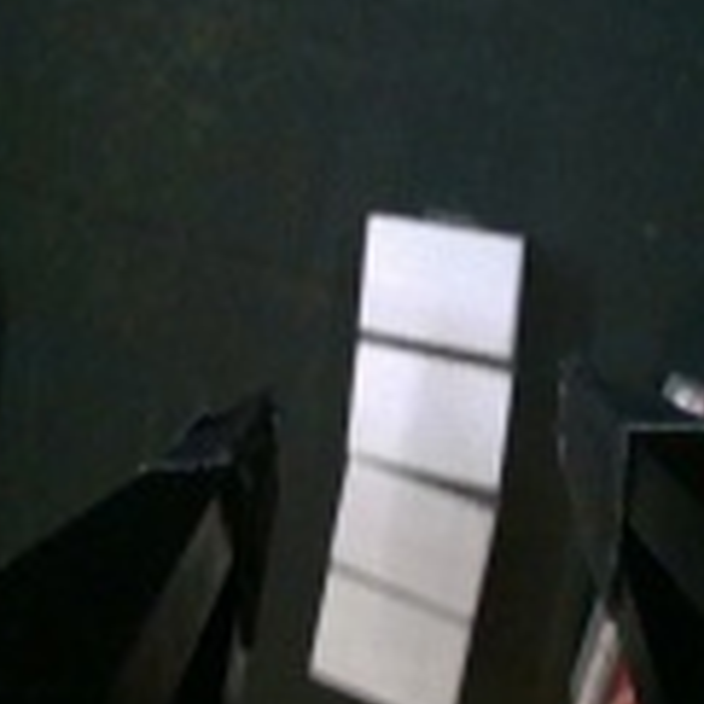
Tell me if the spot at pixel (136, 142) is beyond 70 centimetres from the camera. no
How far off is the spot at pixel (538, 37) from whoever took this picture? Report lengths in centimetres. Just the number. 25.0
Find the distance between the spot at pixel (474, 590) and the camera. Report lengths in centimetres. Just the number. 22.5
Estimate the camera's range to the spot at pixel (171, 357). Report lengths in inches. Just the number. 11.1
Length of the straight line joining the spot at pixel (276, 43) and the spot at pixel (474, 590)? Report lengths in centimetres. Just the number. 13.1
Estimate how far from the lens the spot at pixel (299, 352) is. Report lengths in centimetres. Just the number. 27.3
